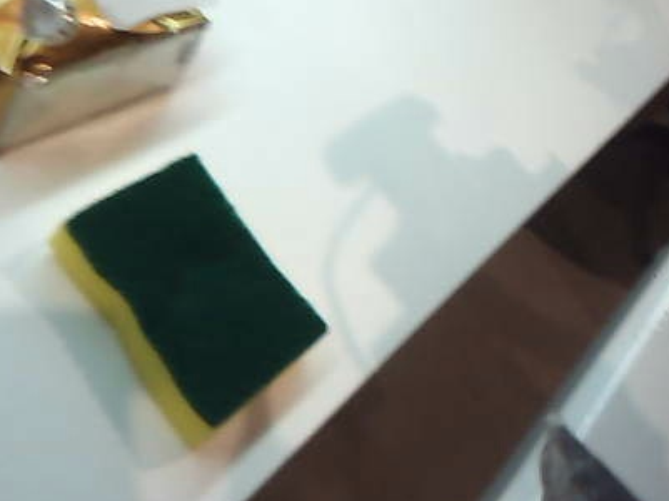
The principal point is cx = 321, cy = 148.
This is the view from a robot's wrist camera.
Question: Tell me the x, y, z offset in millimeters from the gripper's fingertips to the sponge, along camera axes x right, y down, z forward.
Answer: [-36, 32, 211]

